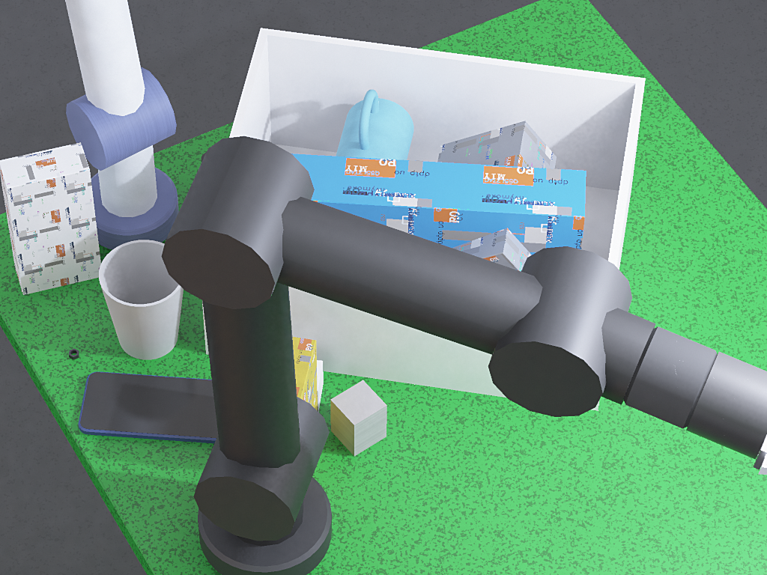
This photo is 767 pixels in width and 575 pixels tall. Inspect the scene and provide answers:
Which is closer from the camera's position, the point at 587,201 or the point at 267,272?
the point at 267,272

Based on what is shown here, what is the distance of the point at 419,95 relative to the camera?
106.78 inches

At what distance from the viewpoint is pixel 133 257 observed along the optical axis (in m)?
2.605

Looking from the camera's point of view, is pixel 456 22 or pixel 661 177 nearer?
pixel 661 177

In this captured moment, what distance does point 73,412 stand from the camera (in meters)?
2.586

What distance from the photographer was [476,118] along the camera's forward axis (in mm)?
2725

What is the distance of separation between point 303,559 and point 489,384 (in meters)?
0.283

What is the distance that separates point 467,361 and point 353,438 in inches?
5.48

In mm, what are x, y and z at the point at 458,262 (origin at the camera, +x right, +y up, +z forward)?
(61, 21, 2135)

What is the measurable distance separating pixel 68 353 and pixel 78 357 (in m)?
0.012

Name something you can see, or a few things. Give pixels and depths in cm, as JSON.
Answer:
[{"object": "cup", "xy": [141, 299], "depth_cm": 264.6}, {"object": "phone", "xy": [149, 407], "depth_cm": 258.1}]

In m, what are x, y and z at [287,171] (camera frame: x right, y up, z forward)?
(-0.078, 0.095, 2.131)

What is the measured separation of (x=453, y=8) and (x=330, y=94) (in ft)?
3.962

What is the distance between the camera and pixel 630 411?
8.508 ft

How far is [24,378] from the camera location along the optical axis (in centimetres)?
346.7

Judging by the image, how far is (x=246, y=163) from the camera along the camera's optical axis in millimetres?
2121

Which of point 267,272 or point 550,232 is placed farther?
point 550,232

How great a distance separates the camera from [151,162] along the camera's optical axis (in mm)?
2667
